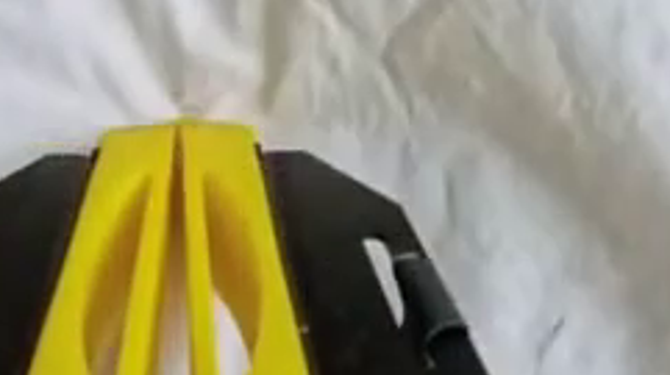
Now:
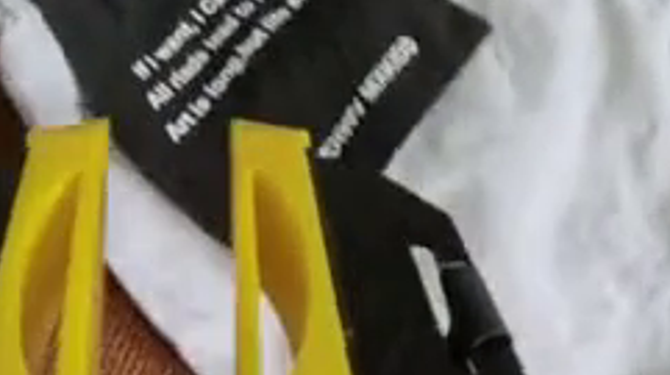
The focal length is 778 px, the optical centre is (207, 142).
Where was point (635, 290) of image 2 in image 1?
out of view
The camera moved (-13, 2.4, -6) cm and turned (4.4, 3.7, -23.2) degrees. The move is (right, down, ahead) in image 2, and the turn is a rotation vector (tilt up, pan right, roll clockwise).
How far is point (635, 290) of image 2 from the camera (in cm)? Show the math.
Match in image 1: out of view, so can't triangulate
Depth by eye: about 20.5 cm
